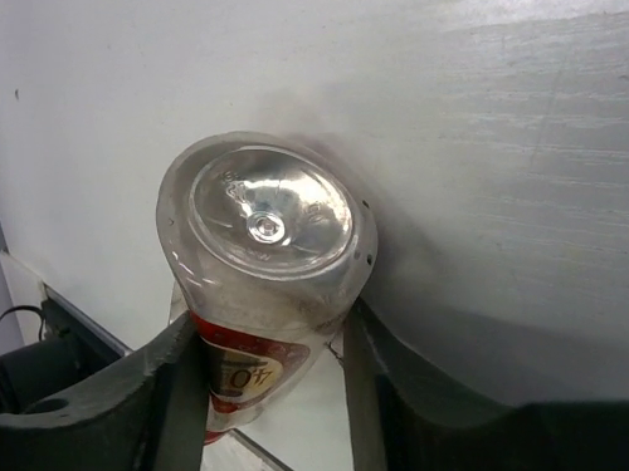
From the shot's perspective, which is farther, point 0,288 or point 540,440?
point 0,288

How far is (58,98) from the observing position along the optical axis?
0.310 m

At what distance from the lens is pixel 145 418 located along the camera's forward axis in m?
0.076

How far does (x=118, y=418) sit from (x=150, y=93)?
182mm

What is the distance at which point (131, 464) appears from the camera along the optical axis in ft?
0.225

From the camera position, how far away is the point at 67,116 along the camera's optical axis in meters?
0.305

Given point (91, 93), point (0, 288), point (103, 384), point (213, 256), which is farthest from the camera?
point (0, 288)

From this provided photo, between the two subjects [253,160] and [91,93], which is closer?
[253,160]

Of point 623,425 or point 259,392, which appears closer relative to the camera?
point 623,425

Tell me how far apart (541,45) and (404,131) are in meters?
0.038

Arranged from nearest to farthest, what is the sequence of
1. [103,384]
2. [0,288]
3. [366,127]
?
[103,384] → [366,127] → [0,288]

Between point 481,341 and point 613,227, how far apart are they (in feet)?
0.141

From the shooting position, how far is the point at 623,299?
0.325 ft

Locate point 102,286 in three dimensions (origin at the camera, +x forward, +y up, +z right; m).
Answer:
(0.346, -0.037, -0.150)

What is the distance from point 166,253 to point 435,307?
71 millimetres

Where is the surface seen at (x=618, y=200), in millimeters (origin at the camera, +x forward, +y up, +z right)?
(95, 7, 57)

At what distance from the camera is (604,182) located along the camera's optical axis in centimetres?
9.6

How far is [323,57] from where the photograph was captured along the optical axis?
0.458ft

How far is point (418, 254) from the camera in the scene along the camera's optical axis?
13.3cm

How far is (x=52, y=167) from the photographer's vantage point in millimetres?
360

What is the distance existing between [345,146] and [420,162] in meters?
0.026

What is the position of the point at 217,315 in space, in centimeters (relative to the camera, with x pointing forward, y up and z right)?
(11.5, -1.9, -2.3)

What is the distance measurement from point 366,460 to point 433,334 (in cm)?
5.4
